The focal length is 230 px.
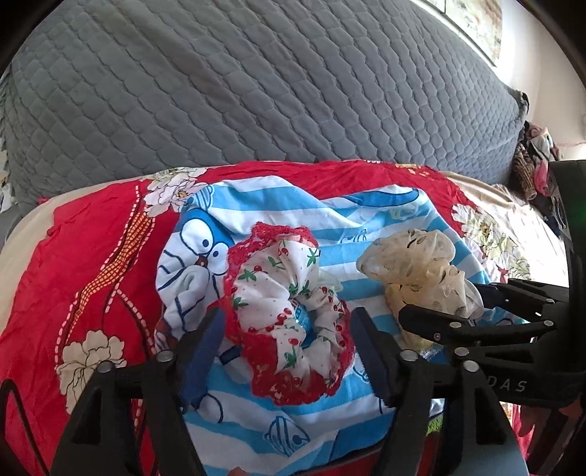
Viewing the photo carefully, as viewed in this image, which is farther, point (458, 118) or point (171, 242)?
point (458, 118)

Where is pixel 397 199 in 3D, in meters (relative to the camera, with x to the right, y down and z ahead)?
(0.118, -0.056, 0.223)

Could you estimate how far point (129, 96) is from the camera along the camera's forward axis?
257 millimetres

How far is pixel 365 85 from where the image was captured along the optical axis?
1.251 feet

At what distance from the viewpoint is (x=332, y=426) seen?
124 millimetres

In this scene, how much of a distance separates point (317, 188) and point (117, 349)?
1.032 feet

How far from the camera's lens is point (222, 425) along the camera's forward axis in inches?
4.09

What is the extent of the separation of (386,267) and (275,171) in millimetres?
247

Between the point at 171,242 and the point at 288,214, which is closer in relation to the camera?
the point at 171,242

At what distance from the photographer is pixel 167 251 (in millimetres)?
166

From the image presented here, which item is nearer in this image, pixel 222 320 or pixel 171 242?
pixel 222 320

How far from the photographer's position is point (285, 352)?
10.2cm

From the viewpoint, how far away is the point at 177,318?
0.13 meters

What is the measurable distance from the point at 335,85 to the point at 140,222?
1.431 ft

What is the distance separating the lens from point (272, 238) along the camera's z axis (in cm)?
14.2

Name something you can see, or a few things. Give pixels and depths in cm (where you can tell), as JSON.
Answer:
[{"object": "blue-and-white striped cartoon cloth", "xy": [330, 223], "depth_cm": 22.0}, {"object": "grey quilted backrest", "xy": [256, 81], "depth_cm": 32.8}, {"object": "red floral sheet", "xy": [92, 256]}]

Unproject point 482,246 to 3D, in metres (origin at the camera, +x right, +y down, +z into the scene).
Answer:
(0.312, -0.008, 0.268)

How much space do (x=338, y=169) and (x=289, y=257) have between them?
11.01 inches
